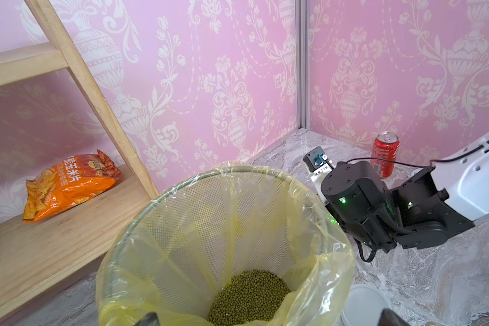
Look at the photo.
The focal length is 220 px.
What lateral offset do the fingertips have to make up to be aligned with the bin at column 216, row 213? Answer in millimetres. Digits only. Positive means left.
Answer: +85
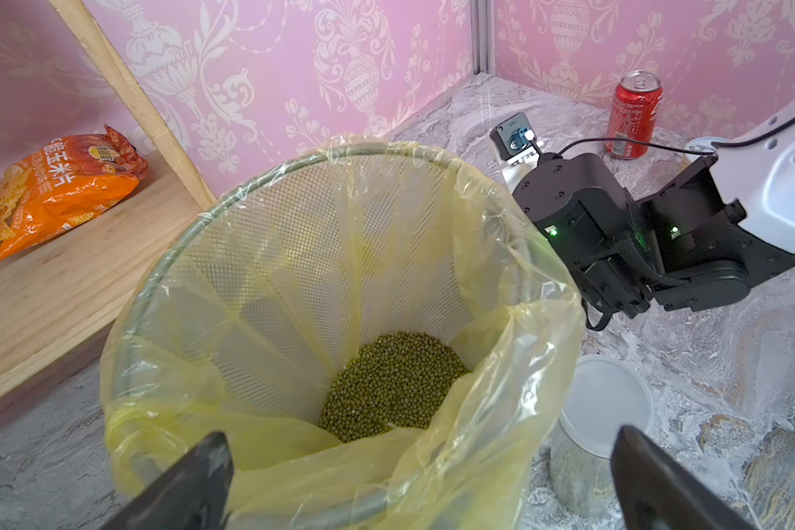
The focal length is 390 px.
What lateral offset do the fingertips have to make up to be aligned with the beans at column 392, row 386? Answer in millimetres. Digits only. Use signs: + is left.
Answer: +33
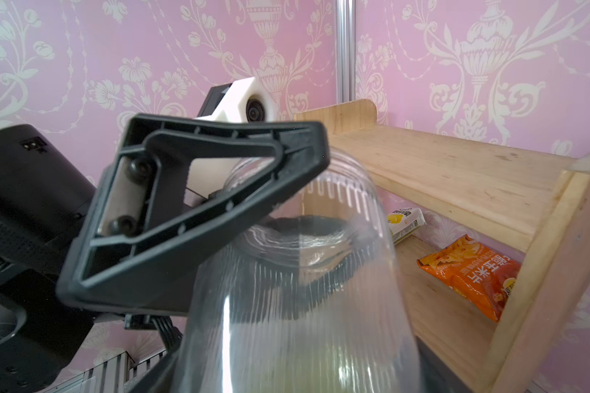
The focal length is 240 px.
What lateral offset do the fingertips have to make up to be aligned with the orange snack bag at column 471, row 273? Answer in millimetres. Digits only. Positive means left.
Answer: -266
